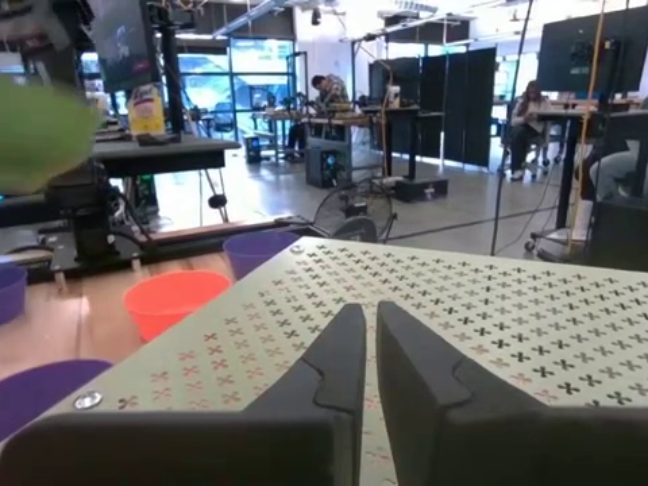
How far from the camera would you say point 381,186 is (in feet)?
12.22

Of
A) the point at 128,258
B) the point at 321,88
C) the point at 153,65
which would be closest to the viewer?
the point at 128,258

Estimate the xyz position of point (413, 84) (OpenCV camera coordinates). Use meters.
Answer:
(0.885, -1.561, 4.303)

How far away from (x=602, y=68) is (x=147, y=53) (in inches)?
97.39

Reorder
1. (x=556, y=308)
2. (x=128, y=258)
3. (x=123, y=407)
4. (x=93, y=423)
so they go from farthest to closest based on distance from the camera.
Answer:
(x=128, y=258) → (x=556, y=308) → (x=123, y=407) → (x=93, y=423)

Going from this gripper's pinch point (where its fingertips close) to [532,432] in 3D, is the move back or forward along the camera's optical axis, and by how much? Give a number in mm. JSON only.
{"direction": "back", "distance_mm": 67}

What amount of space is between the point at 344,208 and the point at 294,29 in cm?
237.1

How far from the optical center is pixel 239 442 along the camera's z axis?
0.115ft

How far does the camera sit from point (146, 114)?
1348 millimetres

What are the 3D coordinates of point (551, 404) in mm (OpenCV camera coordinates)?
(77, 55, 146)

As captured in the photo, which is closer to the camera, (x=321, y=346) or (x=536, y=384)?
(x=321, y=346)

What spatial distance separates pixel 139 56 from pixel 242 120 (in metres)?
3.90

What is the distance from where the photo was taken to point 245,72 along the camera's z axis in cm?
464.8

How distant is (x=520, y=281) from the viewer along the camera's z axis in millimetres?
238

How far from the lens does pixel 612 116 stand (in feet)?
7.68

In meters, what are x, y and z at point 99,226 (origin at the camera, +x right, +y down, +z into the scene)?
(-0.348, -0.026, 0.682)

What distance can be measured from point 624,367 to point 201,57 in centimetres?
496.9

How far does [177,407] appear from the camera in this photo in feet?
0.50

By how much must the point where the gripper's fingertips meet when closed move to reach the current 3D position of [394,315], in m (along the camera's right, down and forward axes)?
(0.004, -0.003, -0.012)

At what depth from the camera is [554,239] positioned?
8.677 feet

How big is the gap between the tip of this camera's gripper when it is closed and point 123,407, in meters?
0.10

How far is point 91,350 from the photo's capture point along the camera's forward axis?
1.546 feet

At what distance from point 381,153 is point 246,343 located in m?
4.24

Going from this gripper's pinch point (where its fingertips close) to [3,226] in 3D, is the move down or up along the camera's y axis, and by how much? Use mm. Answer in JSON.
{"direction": "up", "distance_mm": 53}

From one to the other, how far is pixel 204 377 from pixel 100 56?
1.33 metres

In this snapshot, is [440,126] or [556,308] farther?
[440,126]

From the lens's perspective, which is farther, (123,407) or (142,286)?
(142,286)
